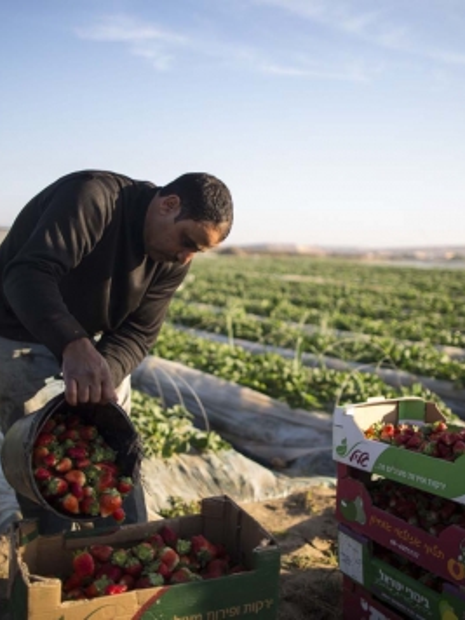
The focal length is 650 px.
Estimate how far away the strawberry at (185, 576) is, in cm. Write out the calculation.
Edge pixels: (169, 580), (200, 575)
Actual size: about 11.4 cm
Size in pixels = sqrt((200 - 169)^2 + (580 - 575)^2) = 31 px
Distance from the camera = focal length * actual size / size in pixels = 650 * 11.4 / 31 = 239.0 cm
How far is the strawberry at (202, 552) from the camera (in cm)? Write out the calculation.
Edge pixels: (191, 538), (212, 559)
Actual size: about 12.6 cm
Size in pixels = sqrt((212 - 191)^2 + (559 - 538)^2) = 30 px
Distance from the camera = focal length * actual size / size in pixels = 650 * 12.6 / 30 = 273.0 cm
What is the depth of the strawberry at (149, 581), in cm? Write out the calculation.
Edge pixels: (135, 582), (164, 579)
Actual size: about 10.5 cm
Size in pixels = sqrt((164 - 135)^2 + (582 - 579)^2) = 29 px
Distance from the camera = focal length * actual size / size in pixels = 650 * 10.5 / 29 = 235.3 cm
